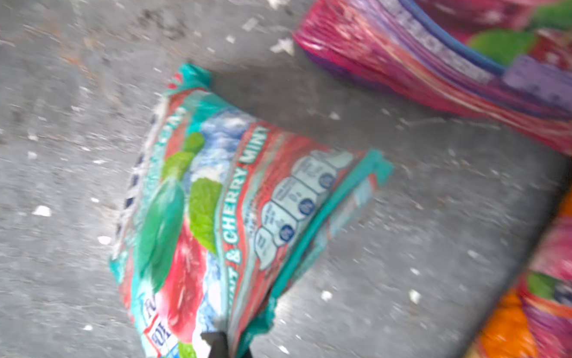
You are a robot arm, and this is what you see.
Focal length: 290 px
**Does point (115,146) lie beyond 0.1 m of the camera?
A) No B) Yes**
B

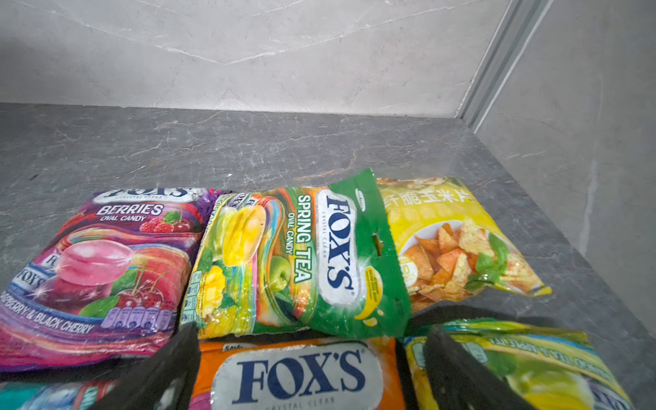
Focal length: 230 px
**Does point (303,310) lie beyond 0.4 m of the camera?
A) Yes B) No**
B

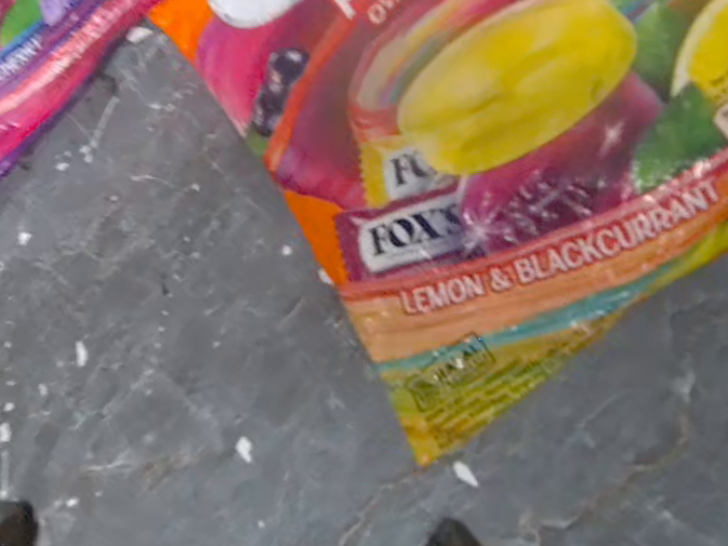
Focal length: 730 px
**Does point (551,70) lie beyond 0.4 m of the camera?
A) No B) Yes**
A

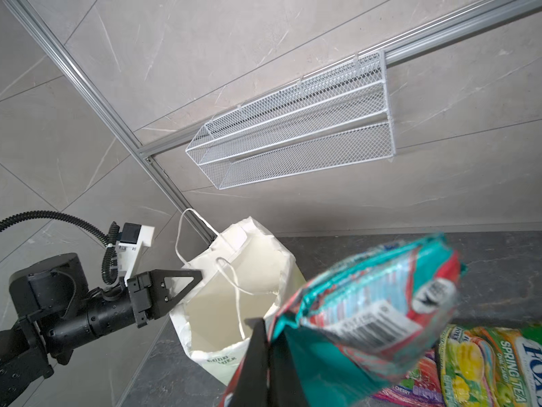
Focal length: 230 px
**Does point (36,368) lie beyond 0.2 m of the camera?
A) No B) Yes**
B

